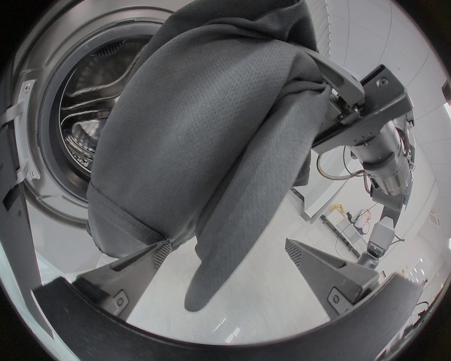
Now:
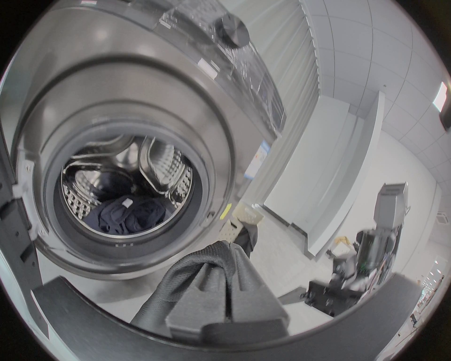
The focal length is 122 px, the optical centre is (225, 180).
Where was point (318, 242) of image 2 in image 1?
[314, 205]
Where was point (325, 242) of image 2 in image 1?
[320, 206]
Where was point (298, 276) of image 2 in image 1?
[295, 234]
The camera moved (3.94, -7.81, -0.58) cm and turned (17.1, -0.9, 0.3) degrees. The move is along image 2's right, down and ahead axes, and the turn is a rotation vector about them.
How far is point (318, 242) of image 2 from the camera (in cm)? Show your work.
Match in image 1: (314, 205)
Lens distortion: too large to triangulate
Depth by eye ≈ 127.4 cm
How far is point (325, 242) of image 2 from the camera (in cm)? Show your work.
Match in image 1: (320, 206)
Lens distortion: too large to triangulate
Depth by eye ≈ 122.0 cm
